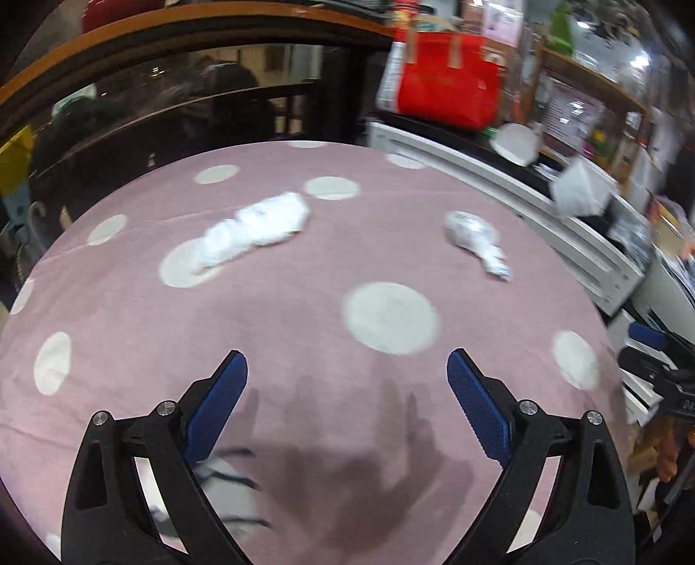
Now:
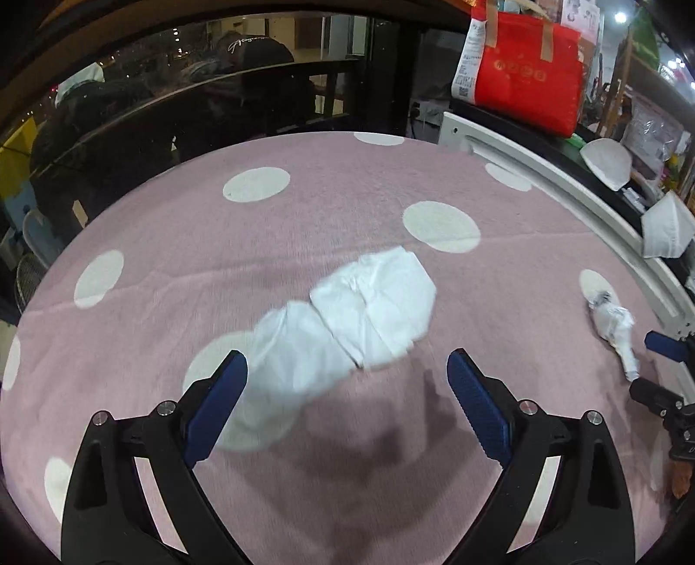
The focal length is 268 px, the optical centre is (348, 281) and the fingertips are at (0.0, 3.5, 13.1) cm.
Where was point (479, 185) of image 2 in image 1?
[374, 167]
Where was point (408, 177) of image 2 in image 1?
[319, 166]
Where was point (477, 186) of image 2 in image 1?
[372, 167]
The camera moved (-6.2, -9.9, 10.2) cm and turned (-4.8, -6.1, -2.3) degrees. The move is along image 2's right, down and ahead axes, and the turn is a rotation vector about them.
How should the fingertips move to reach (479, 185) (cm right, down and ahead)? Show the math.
In image 1: (374, 167)
Lens distortion: too large to triangulate
Depth by eye ≈ 27.2 cm
Right of the camera ≈ 15.2 cm
Down from the camera ≈ -11.1 cm
From the fingertips = (right, down, depth) − fingertips = (15.2, -11.1, 27.2) − (0.0, 3.5, 13.1) = (15.2, -14.6, 14.1) cm
Would the fingertips close on that exact spot? no
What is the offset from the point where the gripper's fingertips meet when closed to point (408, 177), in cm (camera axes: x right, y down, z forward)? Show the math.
In image 1: (319, 166)
Lens distortion: too large to triangulate
Depth by eye ≈ 26.7 cm
Right of the camera ≈ 6.3 cm
Down from the camera ≈ -11.0 cm
From the fingertips = (right, down, depth) − fingertips = (6.3, -11.0, 26.7) − (0.0, 3.5, 13.1) = (6.3, -14.5, 13.6) cm
Would the fingertips close on that exact spot? no
